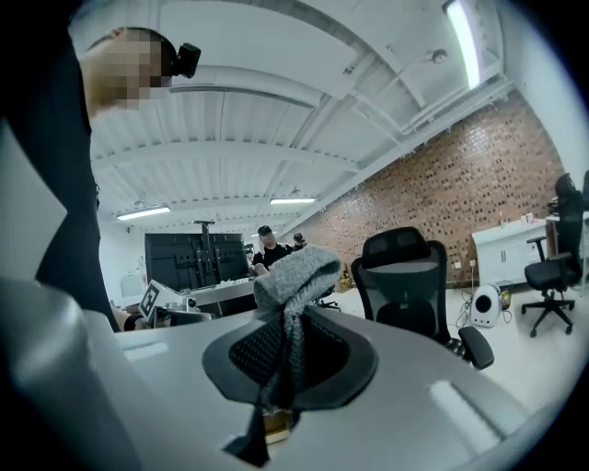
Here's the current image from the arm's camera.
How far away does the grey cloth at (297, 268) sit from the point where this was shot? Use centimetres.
About 10.3 centimetres.

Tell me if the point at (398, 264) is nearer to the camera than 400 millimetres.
No

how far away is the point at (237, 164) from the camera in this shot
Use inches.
Depth: 84.3 inches.

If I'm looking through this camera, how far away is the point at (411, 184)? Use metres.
About 2.019 metres.

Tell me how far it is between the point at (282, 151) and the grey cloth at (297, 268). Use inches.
Looks like 93.5 inches.

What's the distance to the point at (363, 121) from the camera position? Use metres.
The camera is 1.698 metres from the point at (363, 121).

